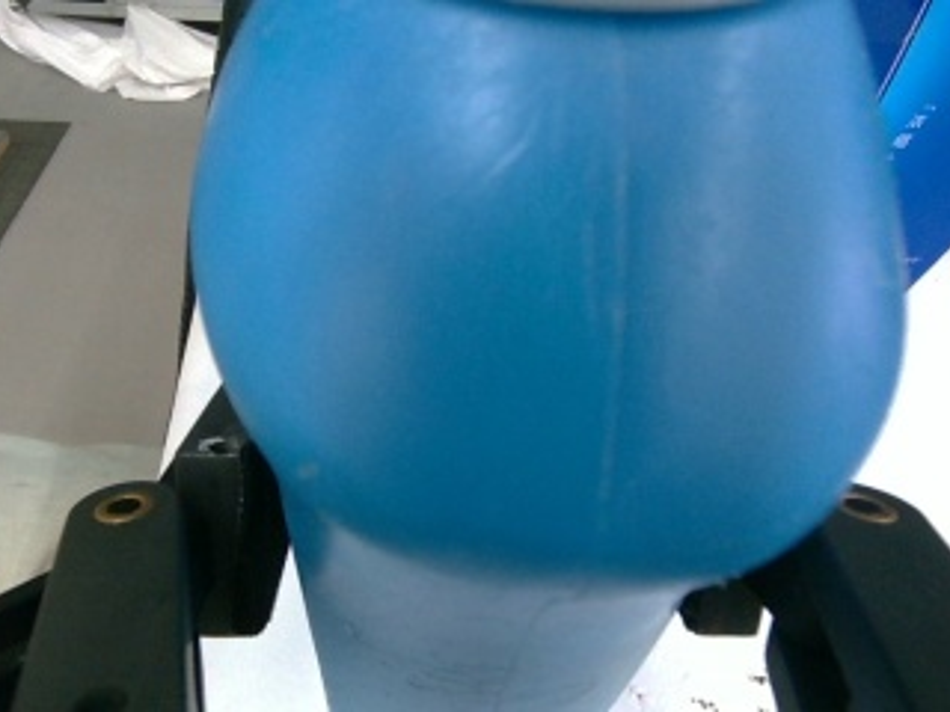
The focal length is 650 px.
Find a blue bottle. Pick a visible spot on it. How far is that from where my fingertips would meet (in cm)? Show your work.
Where the fingertips would meet: at (448, 392), depth ≈ 11.2 cm
Blue bottle: at (541, 280), depth ≈ 4.8 cm
Ahead = object depth − fingertip depth = 4.8 − 11.2 = -6.4 cm
Right of the fingertips ≈ 0.2 cm
Down from the fingertips ≈ -1.2 cm
Distance = √(ahead² + right² + down²) = √((-6.4)² + 0.2² + (-1.2)²) = 6.5 cm
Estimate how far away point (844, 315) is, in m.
0.051
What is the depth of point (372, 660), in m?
0.082
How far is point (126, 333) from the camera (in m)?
1.119
